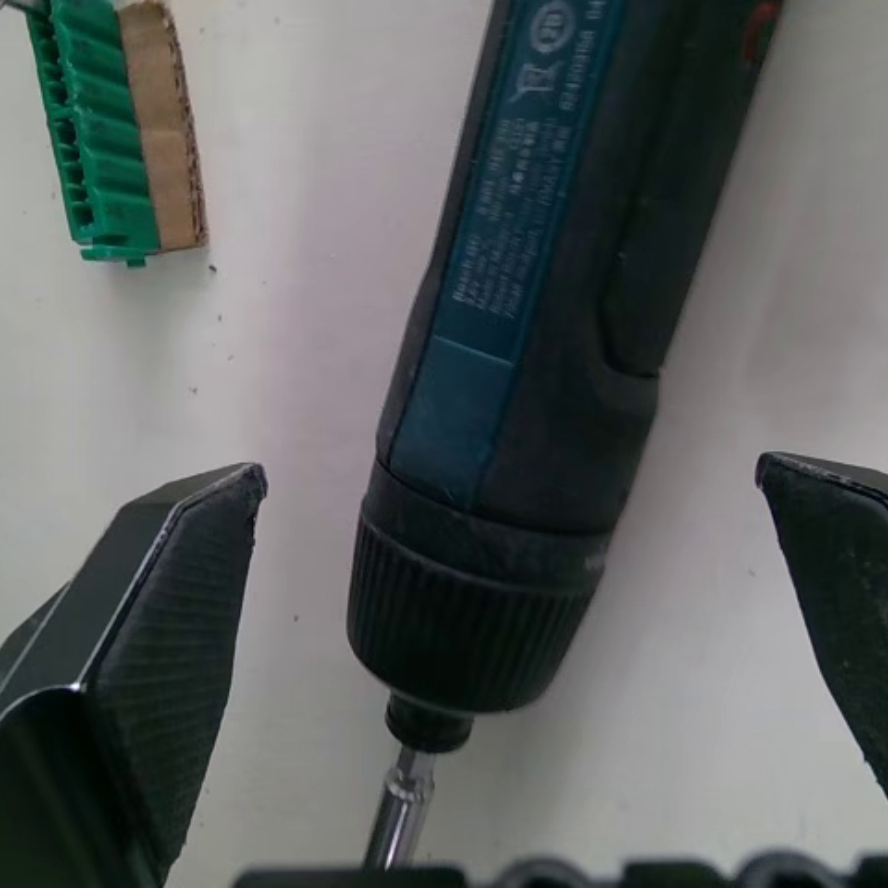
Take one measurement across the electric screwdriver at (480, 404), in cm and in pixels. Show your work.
Actual size ≈ 3.9 cm
Edge pixels: (392, 377), (641, 454)
Size in the image = √((641 - 392)² + (454 - 377)²) = 261 px
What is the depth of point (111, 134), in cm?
13.4
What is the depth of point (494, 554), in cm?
10.3
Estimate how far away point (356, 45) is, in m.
0.126
